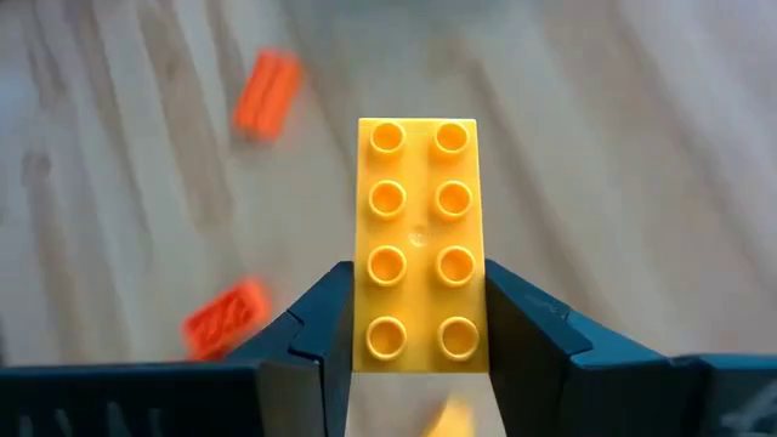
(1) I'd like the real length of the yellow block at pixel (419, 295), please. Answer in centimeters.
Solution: About 5.9 cm, I think.
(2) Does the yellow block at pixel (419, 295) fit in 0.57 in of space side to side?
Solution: No
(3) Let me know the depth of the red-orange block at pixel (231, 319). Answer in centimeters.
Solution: About 28.6 cm.
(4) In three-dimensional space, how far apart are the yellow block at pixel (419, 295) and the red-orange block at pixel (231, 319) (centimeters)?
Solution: 23.9 cm or so.
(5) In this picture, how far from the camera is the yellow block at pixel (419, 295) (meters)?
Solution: Estimated at 0.087 m.
